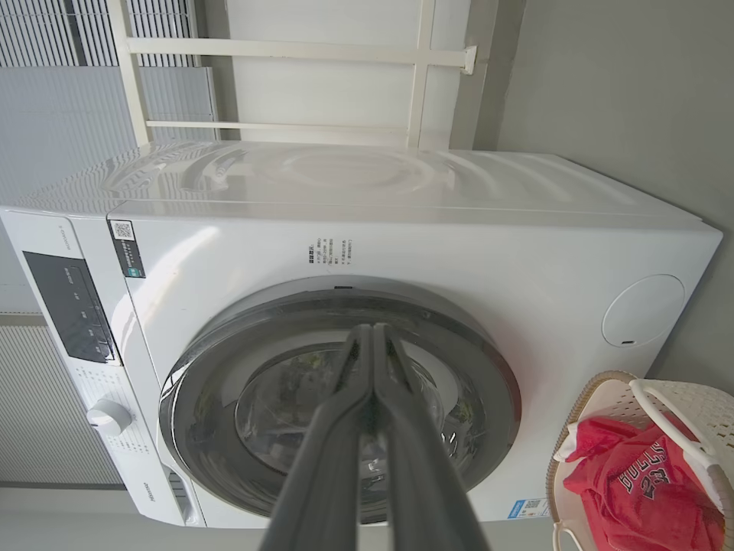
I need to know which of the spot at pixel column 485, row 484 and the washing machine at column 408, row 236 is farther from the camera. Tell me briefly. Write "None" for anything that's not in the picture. The spot at pixel column 485, row 484 lies farther out.
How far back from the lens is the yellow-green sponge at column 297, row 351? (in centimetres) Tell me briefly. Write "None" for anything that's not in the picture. None
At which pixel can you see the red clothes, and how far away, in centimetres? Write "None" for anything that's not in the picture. column 636, row 490, 34.4 centimetres
